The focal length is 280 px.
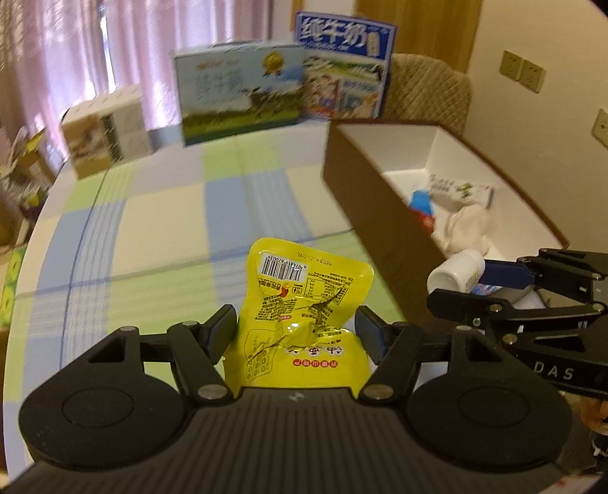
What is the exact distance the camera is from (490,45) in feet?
1.98

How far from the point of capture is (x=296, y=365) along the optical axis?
12.7 centimetres

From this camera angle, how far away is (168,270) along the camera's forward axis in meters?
0.34

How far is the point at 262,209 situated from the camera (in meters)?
0.42

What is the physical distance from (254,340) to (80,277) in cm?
32.9

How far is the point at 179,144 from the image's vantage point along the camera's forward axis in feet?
1.79

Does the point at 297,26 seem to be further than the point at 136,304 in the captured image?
Yes

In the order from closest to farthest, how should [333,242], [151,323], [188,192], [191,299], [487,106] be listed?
1. [151,323]
2. [191,299]
3. [333,242]
4. [188,192]
5. [487,106]

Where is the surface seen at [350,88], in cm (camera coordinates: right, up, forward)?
(12.5, 35.8, 58.5)

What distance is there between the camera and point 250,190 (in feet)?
1.48

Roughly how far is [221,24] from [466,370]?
1.52 m

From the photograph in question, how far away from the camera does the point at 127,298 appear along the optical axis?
0.30 meters

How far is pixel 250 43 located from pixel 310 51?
144 millimetres

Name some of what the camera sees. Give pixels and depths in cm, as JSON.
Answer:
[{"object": "brown box", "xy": [364, 198], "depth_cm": 35.2}, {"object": "crumpled yellow snack packet", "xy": [300, 315], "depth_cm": 14.7}, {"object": "checked tablecloth", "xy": [159, 231], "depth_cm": 37.8}]

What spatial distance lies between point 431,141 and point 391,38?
25.2 cm

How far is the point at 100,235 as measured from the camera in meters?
0.36

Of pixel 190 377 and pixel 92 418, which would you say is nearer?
pixel 92 418

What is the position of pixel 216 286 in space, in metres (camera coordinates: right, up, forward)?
(-0.096, -0.054, 0.328)
